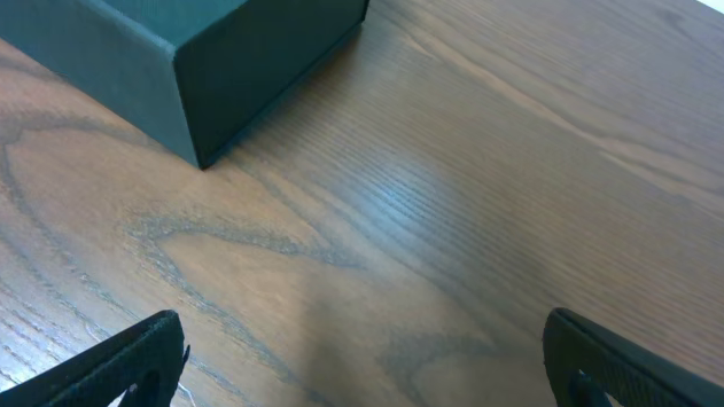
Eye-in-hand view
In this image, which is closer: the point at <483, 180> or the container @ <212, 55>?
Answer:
The container @ <212, 55> is nearer the lens.
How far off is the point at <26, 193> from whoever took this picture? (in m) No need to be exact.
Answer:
Its depth is about 0.18 m.
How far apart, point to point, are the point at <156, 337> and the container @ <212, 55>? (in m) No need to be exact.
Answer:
Best guess: 0.12 m.
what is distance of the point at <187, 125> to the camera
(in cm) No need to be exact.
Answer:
17 cm.
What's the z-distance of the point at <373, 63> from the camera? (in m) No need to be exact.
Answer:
Around 0.27 m.
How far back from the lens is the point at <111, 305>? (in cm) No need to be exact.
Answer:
16 cm.
